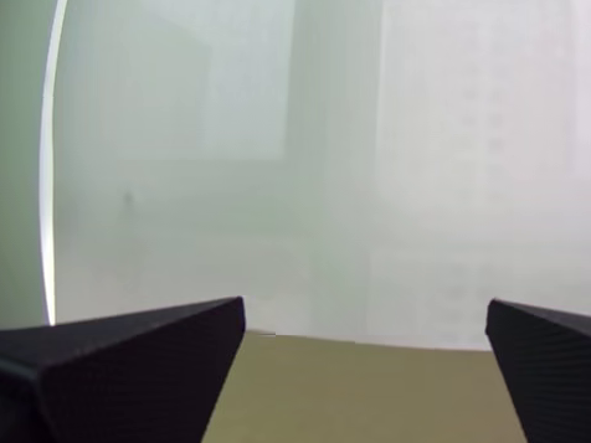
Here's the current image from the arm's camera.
From this vantage point, how far off is the spot at (198, 262)? Approx. 647 mm.
From the camera, how far is the spot at (206, 243)? Approx. 640 mm.
Taking depth into account, what's the distance between the spot at (450, 221) and the spot at (471, 403)? Approx. 248 mm.
Does the spot at (82, 161) lie farther from the camera than the spot at (572, 174)? Yes.
